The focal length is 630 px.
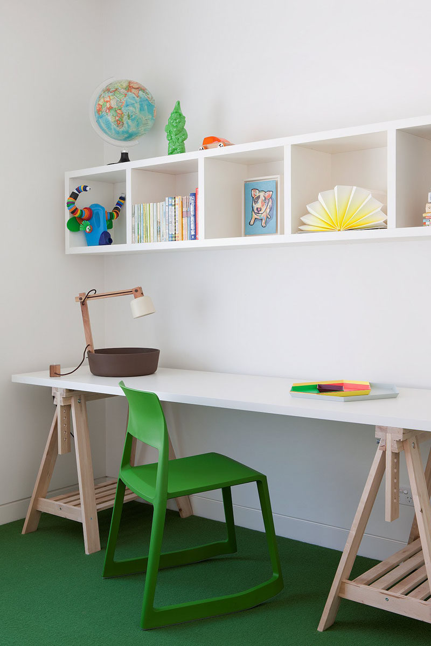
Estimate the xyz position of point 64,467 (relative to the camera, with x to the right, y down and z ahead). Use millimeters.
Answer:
(-796, 764, 3340)

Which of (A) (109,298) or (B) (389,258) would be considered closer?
(B) (389,258)

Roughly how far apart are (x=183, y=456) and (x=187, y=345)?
568mm

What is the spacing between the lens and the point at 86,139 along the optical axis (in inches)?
134

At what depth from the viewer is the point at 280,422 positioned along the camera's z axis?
2.84m

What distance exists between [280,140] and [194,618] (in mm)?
1746

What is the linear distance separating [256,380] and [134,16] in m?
2.03

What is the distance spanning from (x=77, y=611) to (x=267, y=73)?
2.30m

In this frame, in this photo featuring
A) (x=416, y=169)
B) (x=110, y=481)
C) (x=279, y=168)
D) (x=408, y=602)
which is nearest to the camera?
(x=408, y=602)

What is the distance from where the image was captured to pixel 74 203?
317cm

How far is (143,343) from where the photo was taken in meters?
3.37

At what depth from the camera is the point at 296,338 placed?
9.11 feet

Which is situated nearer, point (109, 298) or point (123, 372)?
point (123, 372)

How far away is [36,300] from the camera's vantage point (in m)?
3.19

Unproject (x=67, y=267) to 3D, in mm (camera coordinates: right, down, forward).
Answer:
(-785, -292, 3342)

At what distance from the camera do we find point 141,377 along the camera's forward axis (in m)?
2.86

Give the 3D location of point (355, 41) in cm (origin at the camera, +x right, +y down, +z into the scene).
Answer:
(56, -113, 253)

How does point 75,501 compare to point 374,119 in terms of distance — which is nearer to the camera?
point 374,119

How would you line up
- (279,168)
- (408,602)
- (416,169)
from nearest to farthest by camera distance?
(408,602), (416,169), (279,168)

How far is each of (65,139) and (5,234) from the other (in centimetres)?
64

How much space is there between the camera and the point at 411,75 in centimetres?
239

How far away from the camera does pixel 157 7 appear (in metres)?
3.20

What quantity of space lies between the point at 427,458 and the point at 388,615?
0.59 metres
